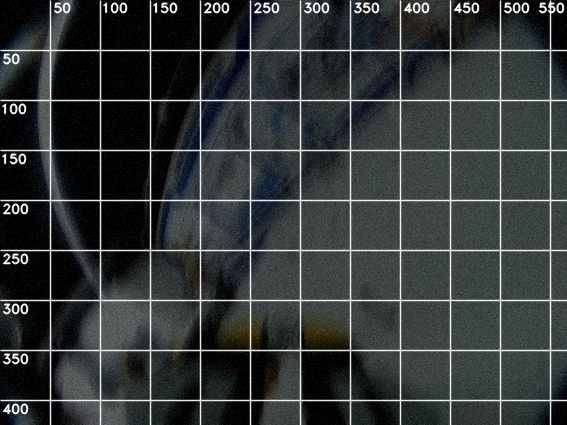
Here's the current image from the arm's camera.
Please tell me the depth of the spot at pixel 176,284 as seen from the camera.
The scene depth at the spot at pixel 176,284 is 165.0 in.
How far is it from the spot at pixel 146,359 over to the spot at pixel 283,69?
In the real scene, the spot at pixel 146,359 and the spot at pixel 283,69 are separated by 91.9 in, point to point.
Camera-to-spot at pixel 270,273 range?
Measured from the camera, the spot at pixel 270,273 is 31.0 in away.
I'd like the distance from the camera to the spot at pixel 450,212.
From the viewpoint of this photo, the spot at pixel 450,212 is 8.4 in away.
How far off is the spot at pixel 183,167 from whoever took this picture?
The spot at pixel 183,167 lies at roughly 112.3 in from the camera.
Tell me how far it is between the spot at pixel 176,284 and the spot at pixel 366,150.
The estimated distance from the spot at pixel 366,150 to the spot at pixel 176,284 is 193.1 in.
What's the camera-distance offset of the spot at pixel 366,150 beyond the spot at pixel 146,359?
The spot at pixel 366,150 is farther from the camera than the spot at pixel 146,359 by 26.0 in.
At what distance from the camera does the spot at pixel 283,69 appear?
The spot at pixel 283,69 sits 69.5 in from the camera.
